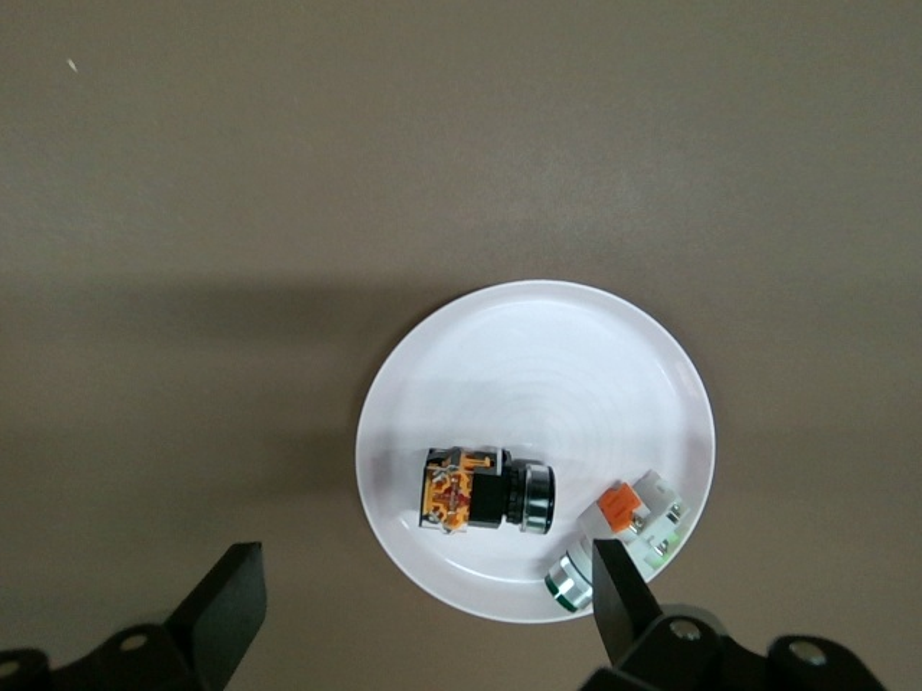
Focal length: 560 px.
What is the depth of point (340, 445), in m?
0.30
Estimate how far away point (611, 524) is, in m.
0.28
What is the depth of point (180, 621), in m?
0.11
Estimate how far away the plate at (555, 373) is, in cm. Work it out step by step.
Physical span ≈ 18.5 cm
Edge pixels: (382, 545), (684, 352)
Apparent span = sqrt((684 - 382)^2 + (545 - 352)^2) = 358 px
Depth = focal length * physical span / apparent span = 560 * 18.5 / 358 = 28.9 cm
